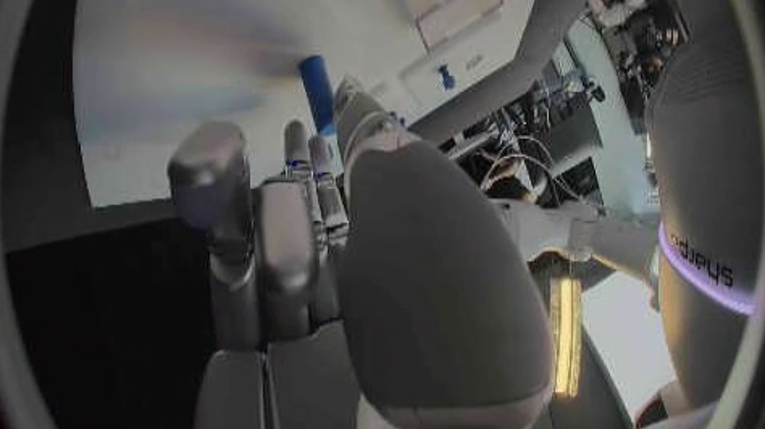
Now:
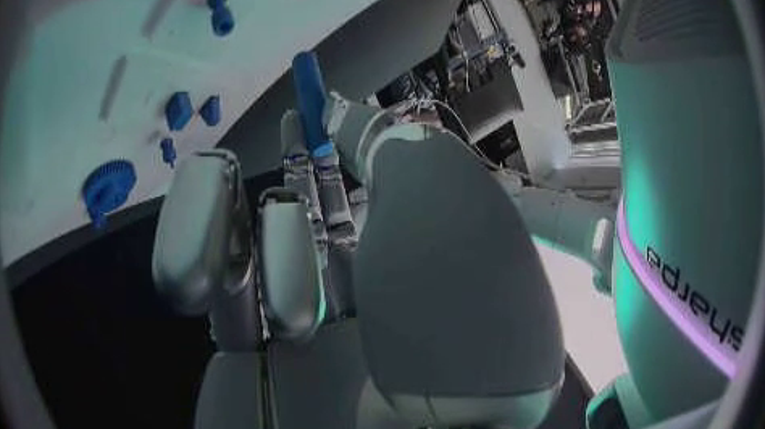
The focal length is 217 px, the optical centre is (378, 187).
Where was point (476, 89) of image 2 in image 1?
[558, 124]
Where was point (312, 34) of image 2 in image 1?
[465, 82]
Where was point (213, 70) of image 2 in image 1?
[414, 96]
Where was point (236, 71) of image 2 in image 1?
[421, 100]
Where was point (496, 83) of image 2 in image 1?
[576, 118]
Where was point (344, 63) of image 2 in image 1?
[469, 100]
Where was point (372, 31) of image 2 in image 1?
[493, 80]
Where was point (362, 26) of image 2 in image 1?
[489, 77]
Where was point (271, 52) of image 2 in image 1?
[442, 91]
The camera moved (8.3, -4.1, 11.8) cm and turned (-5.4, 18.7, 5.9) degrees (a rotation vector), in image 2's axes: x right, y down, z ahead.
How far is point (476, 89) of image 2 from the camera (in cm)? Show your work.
Match in image 1: (558, 124)
Lens distortion: too large to triangulate
Depth by eye ≈ 131.9 cm
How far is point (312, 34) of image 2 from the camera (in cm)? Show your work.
Match in image 1: (465, 82)
Lens distortion: too large to triangulate
Depth by eye ≈ 19.4 cm
